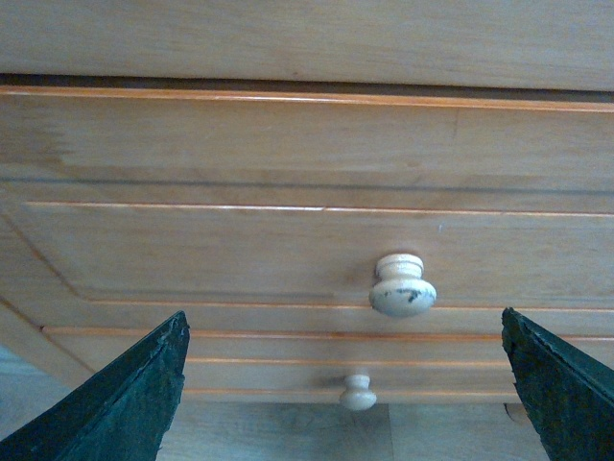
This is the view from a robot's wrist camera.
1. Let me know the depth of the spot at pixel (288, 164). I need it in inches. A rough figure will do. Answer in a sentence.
In this image, the depth of the spot at pixel (288, 164) is roughly 4 inches.
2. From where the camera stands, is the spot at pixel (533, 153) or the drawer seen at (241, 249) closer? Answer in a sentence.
Of the spot at pixel (533, 153) and the drawer seen at (241, 249), the camera is closer to the spot at pixel (533, 153).
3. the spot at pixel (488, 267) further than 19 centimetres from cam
No.
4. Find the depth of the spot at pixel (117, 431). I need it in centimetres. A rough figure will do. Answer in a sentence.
The camera sees the spot at pixel (117, 431) at a depth of 7 centimetres.
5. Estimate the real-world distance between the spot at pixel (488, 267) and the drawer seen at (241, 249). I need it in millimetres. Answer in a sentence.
Measured point to point, the spot at pixel (488, 267) and the drawer seen at (241, 249) are 98 millimetres apart.
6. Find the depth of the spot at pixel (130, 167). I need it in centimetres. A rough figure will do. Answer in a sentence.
The z-distance from the camera to the spot at pixel (130, 167) is 11 centimetres.
